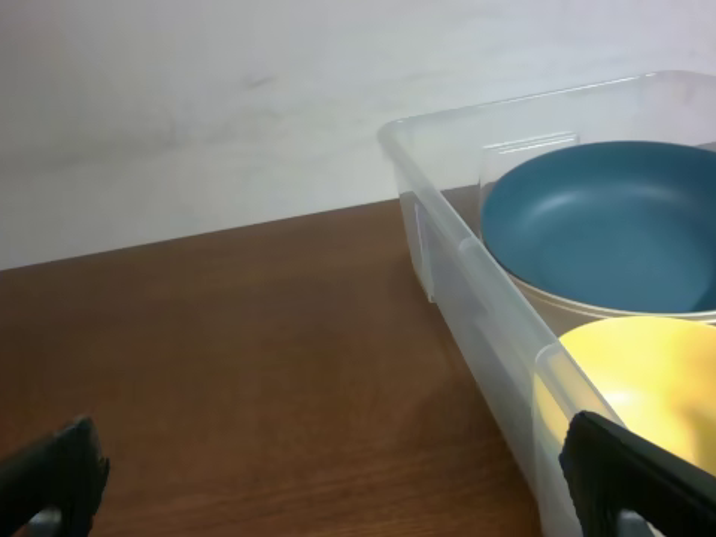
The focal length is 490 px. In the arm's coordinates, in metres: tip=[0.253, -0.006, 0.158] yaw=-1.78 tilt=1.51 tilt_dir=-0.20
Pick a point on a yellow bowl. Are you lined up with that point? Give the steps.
Yellow bowl: at (695, 403)
Where the gripper would land if it went straight down: below the image
Offset right in the image ≈ 0.167 m
Offset up in the image ≈ 0.116 m
Image right, in the arm's axes = (cos(yaw), sin(yaw)) = (cos(-1.78), sin(-1.78)) = (-0.208, -0.978)
Image up, in the arm's axes = (-sin(yaw), cos(yaw)) = (0.978, -0.208)
Move = offset right × image right + offset up × image up = 0.167 × (-0.208, -0.978) + 0.116 × (0.978, -0.208) = (0.079, -0.187) m
Goal = tip + move = (0.253, -0.006) + (0.079, -0.187) = (0.332, -0.193) m
Distance to move = √(0.079² + (-0.187)²) = 0.203 m
Lined up (within 0.02 m)? 0.203 ≥ 0.02, so no
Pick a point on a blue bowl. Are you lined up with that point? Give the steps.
Blue bowl: at (643, 224)
Where the gripper would land if it went straight down: below the image
Offset right in the image ≈ 0.233 m
Offset up in the image ≈ 0.292 m
Image right, in the arm's axes = (cos(yaw), sin(yaw)) = (cos(-1.78), sin(-1.78)) = (-0.208, -0.978)
Image up, in the arm's axes = (-sin(yaw), cos(yaw)) = (0.978, -0.208)
Move = offset right × image right + offset up × image up = 0.233 × (-0.208, -0.978) + 0.292 × (0.978, -0.208) = (0.237, -0.289) m
Goal = tip + move = (0.253, -0.006) + (0.237, -0.289) = (0.490, -0.295) m
Distance to move = √(0.237² + (-0.289)²) = 0.374 m
Lined up (within 0.02 m)? 0.374 ≥ 0.02, so no
